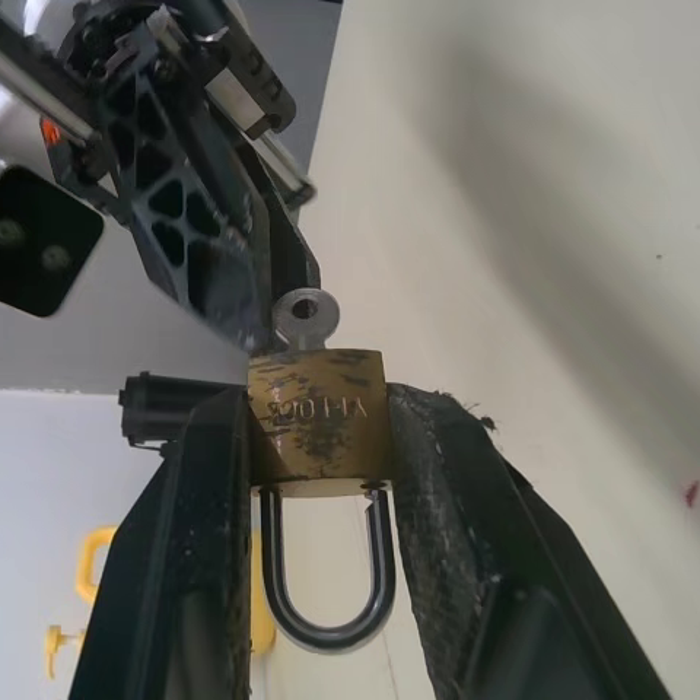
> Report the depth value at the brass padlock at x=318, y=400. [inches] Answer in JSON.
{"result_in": 3.6}
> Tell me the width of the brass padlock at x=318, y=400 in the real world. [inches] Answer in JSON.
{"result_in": 0.8}
